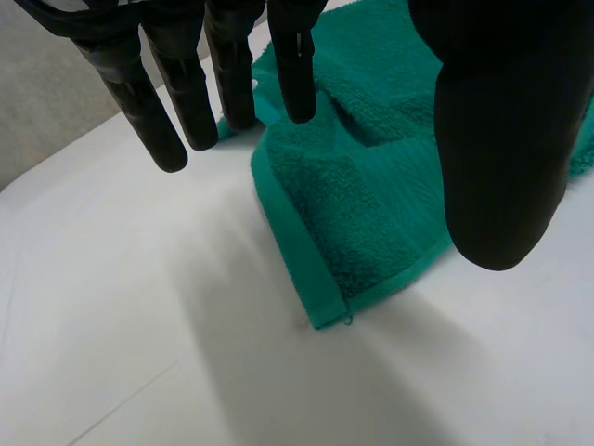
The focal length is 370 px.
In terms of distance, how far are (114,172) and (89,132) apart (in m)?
0.212

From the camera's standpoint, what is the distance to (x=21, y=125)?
1.807 ft

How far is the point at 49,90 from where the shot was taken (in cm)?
54.8

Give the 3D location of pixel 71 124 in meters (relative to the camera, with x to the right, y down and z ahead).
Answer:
(-0.365, -0.163, 0.581)

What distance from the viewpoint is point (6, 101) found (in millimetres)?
529

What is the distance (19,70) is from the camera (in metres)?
0.521

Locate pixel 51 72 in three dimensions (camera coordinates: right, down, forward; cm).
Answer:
(-36.8, -22.9, 54.0)

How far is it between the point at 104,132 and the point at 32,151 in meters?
0.133

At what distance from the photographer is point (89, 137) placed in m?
0.557

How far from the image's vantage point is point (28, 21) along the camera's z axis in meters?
0.502

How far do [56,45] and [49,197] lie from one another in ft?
0.816

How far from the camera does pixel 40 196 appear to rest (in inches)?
18.03

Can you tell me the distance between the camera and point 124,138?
48.8 cm

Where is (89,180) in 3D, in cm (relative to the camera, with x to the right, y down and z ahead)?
(-24.9, -5.4, 43.3)

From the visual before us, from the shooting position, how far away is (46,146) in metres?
0.577
